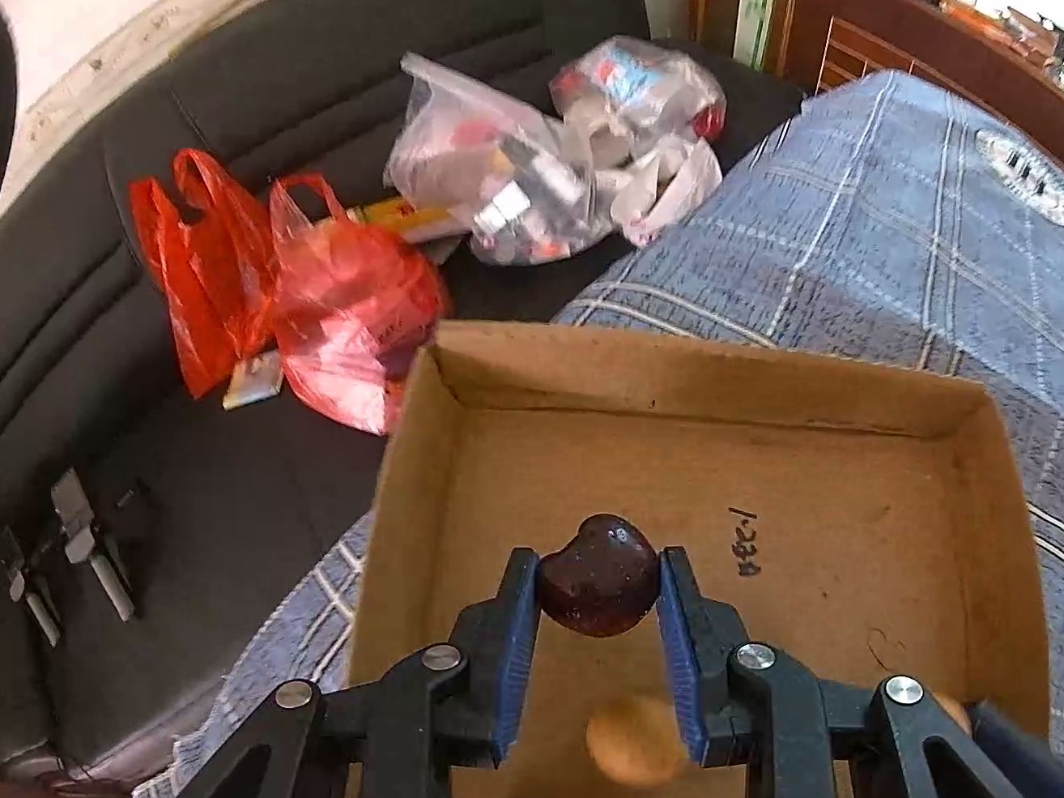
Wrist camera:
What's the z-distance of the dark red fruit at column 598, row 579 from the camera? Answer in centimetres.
10.7 cm.
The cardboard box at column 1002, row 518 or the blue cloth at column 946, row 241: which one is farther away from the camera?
The blue cloth.
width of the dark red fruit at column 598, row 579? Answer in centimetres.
2.9 cm.
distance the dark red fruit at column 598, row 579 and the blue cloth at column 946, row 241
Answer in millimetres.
289 mm.
